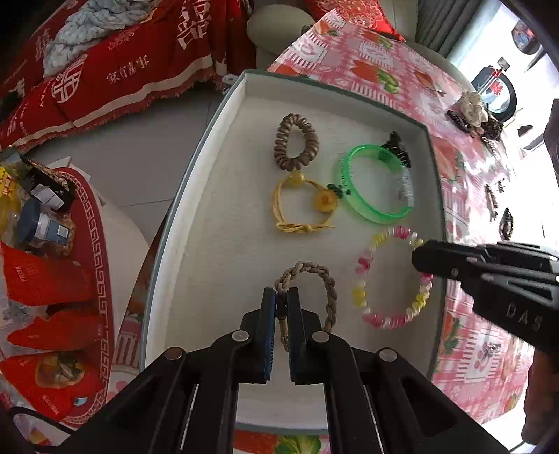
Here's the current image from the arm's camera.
> What is the Euclidean distance between the surface at (270, 412) and the surface at (340, 345) in centimeters? Just the number.
10.8
> depth of the surface at (182, 130)
[centimeters] Just the number.
78.9
> Depth estimate for the surface at (340, 345), please. [centimeters] Just the number.
7.2
> Of the surface at (231, 81) and the surface at (335, 109), is the latter farther from the camera? (yes/no)
No
> In terms of depth, which comes first from the camera: the surface at (270, 412) or the surface at (311, 177)?
surface at (270, 412)
> What's the distance to the surface at (316, 109) from the camera position in centimeters? Just the number.
19.9
